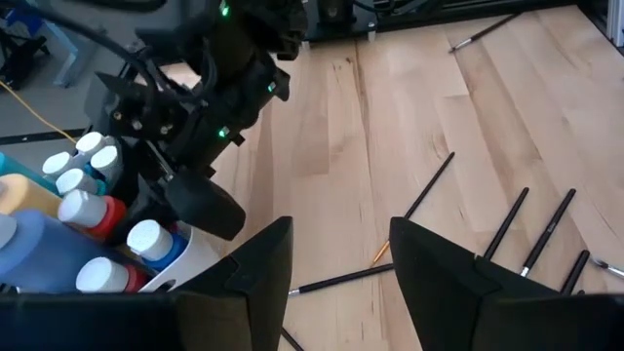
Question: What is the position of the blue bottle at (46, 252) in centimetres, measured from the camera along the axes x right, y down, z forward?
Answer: (-18.5, 5.1, 21.5)

